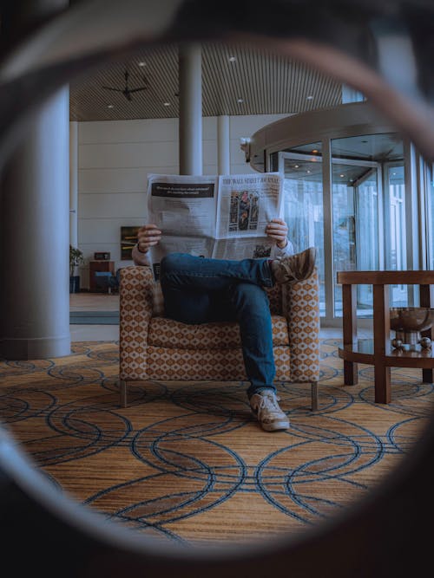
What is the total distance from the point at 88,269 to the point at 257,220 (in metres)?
9.06

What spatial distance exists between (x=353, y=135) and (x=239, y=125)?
5847 millimetres

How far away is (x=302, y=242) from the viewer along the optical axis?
4.58 meters

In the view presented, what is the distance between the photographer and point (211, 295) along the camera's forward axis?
4.94 feet

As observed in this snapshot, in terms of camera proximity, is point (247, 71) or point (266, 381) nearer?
point (266, 381)

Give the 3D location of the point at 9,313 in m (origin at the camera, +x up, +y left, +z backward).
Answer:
(-0.13, 1.11, -2.46)

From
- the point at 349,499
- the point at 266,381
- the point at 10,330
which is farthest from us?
the point at 10,330

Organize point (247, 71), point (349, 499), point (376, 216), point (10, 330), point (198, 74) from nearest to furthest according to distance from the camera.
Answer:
point (349, 499) < point (10, 330) < point (376, 216) < point (198, 74) < point (247, 71)

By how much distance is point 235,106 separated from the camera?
355 inches

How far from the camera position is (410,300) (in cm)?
424

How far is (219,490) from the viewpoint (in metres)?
0.87

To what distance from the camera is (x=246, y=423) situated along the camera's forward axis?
1.32m

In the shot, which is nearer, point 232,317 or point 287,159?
point 232,317

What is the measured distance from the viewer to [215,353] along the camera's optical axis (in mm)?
1482

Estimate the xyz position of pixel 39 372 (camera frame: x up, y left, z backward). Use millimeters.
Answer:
(-387, 824, -2127)

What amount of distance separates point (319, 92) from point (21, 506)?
914 centimetres

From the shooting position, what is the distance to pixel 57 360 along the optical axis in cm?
242

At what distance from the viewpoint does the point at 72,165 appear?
985 centimetres

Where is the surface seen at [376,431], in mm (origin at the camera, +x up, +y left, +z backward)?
(-385, -428, -1229)

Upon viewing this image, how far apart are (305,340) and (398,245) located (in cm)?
313

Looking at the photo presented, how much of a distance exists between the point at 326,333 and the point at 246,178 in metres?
2.20

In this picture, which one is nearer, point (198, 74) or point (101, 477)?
point (101, 477)

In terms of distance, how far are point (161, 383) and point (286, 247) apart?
0.78m
